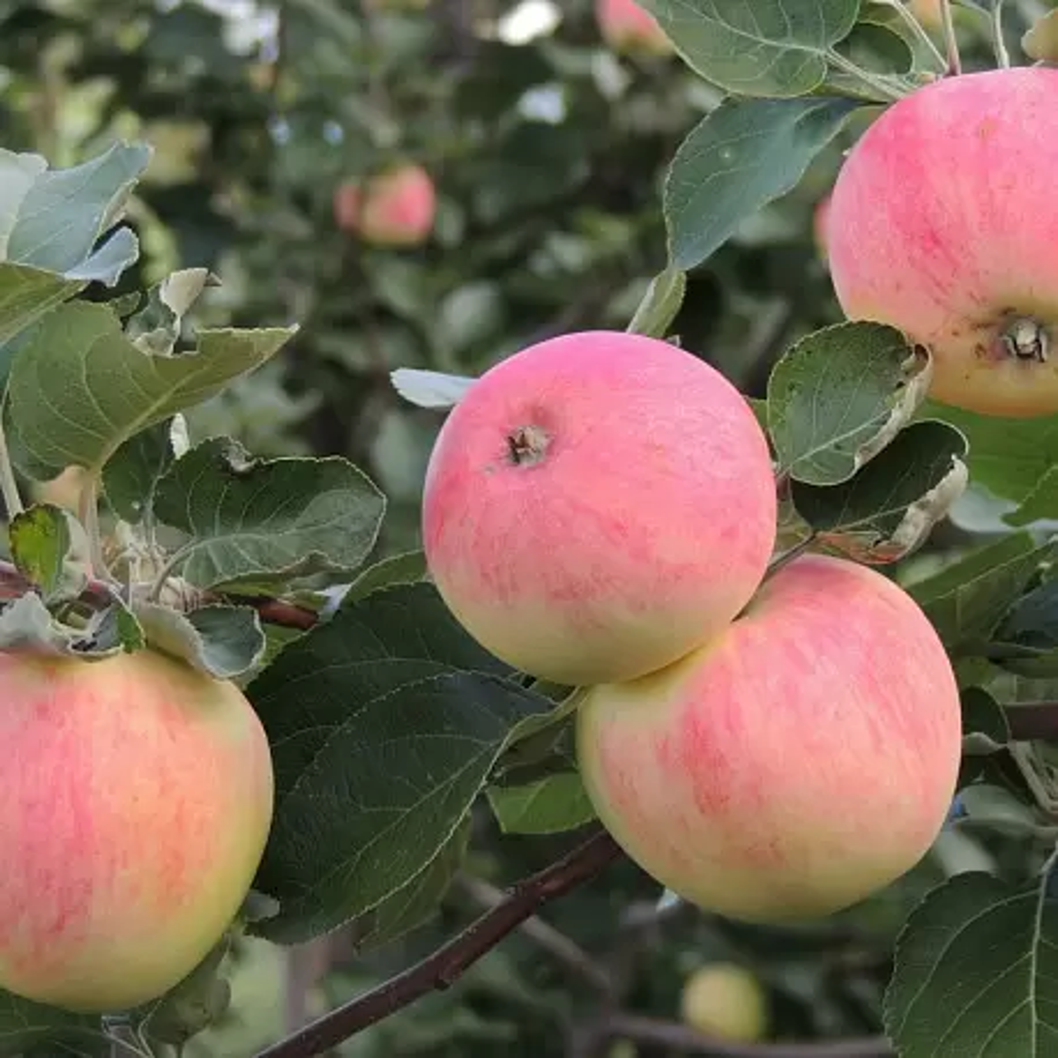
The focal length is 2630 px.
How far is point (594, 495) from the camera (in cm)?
46.9
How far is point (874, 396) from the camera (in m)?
0.506
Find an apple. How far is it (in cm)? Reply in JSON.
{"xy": [781, 749], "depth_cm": 47.6}
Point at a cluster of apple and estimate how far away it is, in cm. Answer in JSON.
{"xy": [691, 627], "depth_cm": 47.8}
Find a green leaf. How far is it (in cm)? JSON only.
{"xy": [377, 751], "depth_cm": 52.4}
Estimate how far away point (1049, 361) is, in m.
0.512
